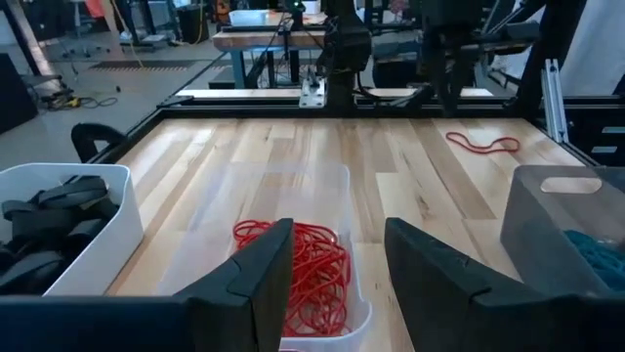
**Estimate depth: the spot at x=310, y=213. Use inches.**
15.3 in from the camera.

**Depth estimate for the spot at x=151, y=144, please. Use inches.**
I'd estimate 21.8 in.

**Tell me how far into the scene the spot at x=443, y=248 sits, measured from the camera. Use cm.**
I'd say 8.0 cm.

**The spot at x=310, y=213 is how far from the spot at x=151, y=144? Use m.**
Estimated: 0.343 m.

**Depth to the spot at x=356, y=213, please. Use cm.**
Looks like 38.8 cm.

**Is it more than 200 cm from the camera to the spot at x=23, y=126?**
yes

